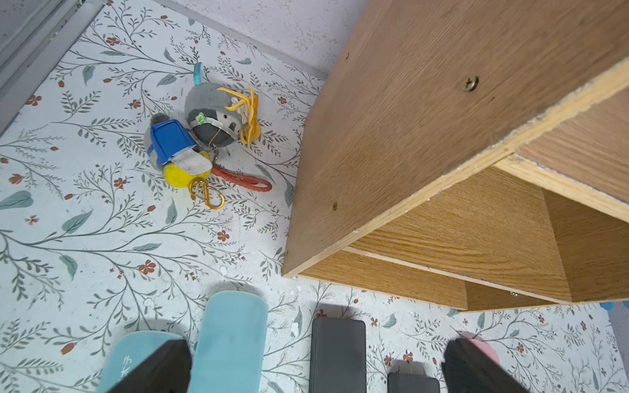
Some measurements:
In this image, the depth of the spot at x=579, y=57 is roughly 8.7 cm.
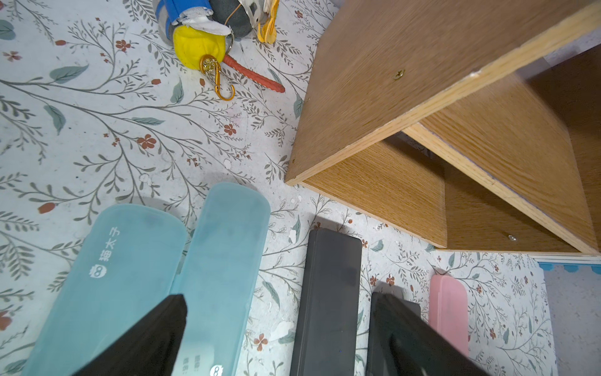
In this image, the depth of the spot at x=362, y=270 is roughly 29.4 cm.
